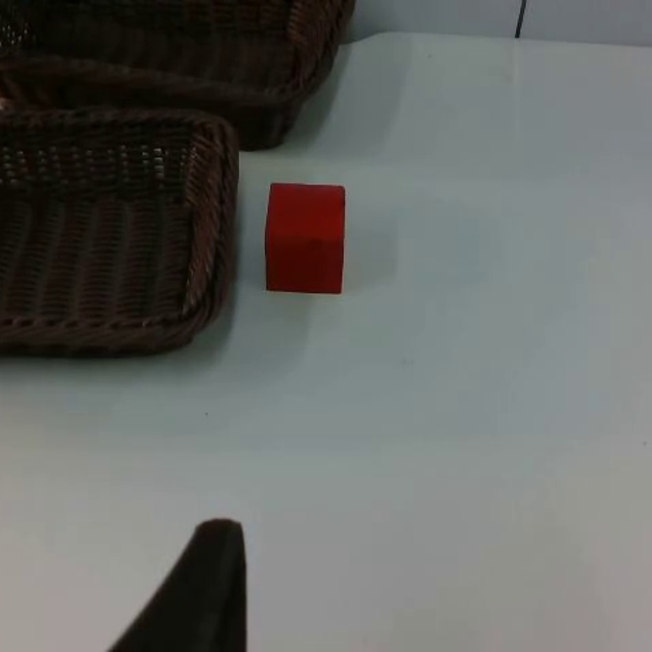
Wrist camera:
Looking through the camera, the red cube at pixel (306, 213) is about 50 cm away.
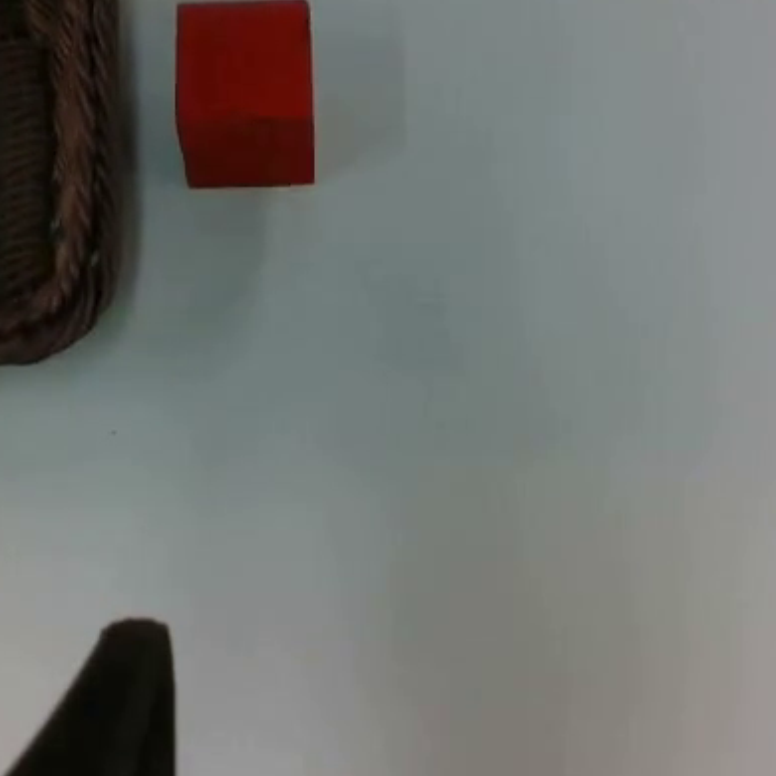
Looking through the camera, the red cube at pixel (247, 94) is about 41 cm away.
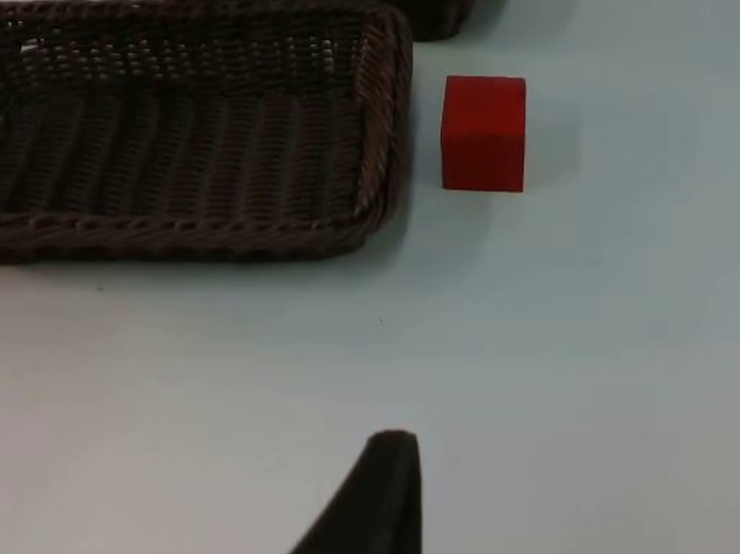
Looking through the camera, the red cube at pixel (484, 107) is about 50 cm away.
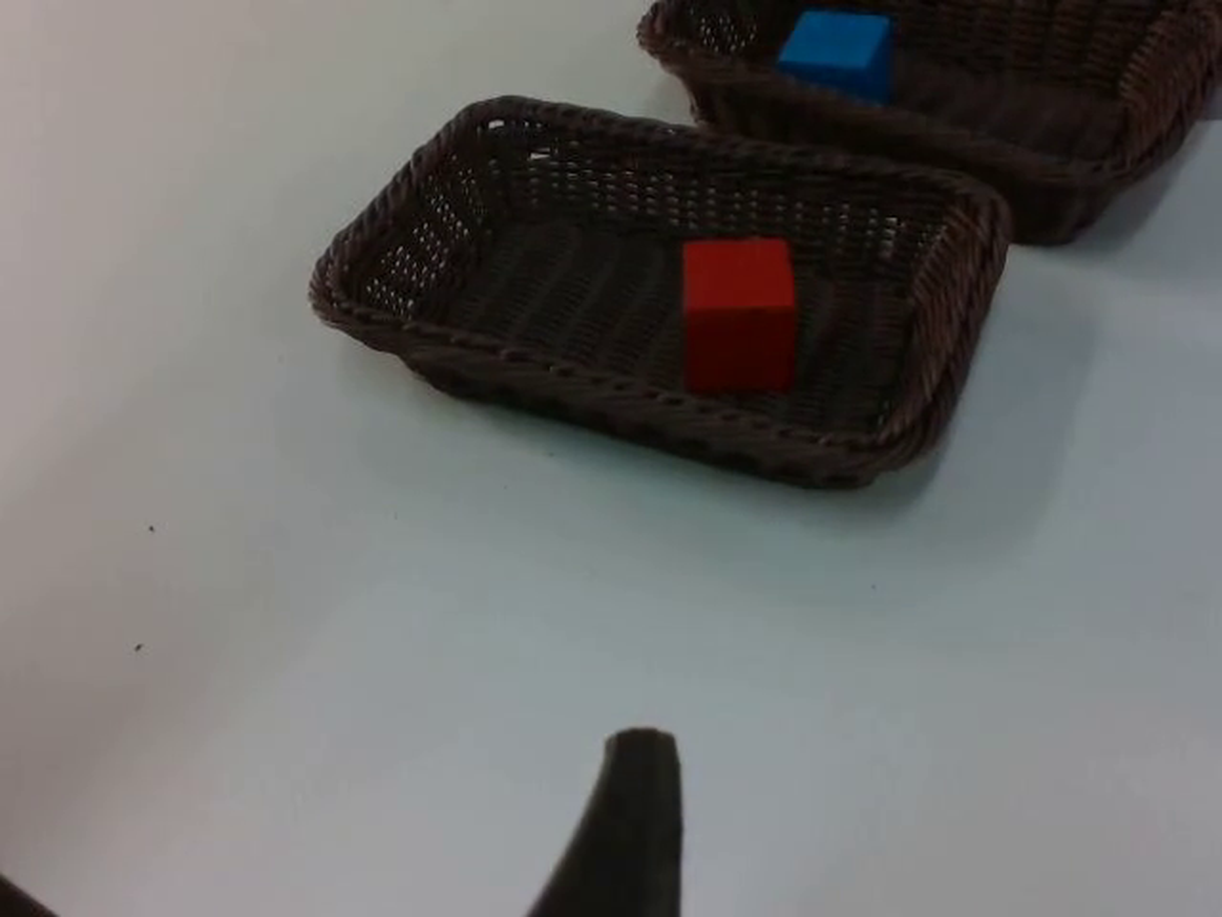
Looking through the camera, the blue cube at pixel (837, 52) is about 63 cm away.
